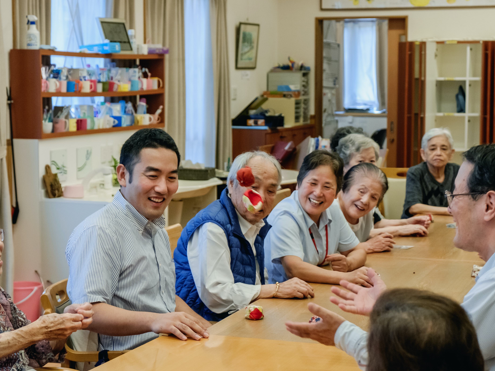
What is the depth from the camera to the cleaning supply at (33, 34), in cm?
722.0
